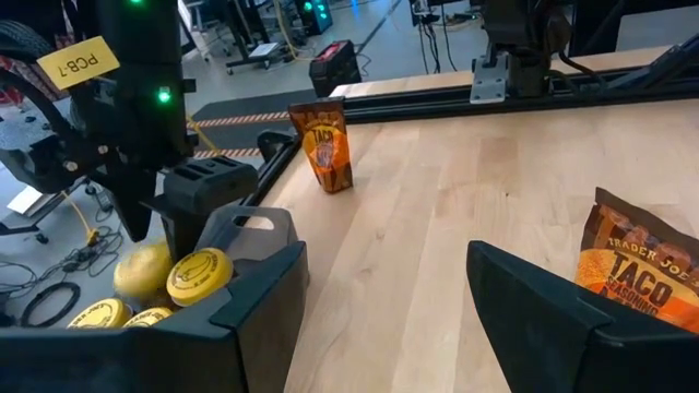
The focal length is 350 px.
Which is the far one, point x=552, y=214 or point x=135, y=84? Point x=552, y=214
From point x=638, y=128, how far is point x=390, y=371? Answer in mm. 424 millimetres
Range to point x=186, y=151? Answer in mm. 274 millimetres
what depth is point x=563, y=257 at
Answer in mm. 324 millimetres
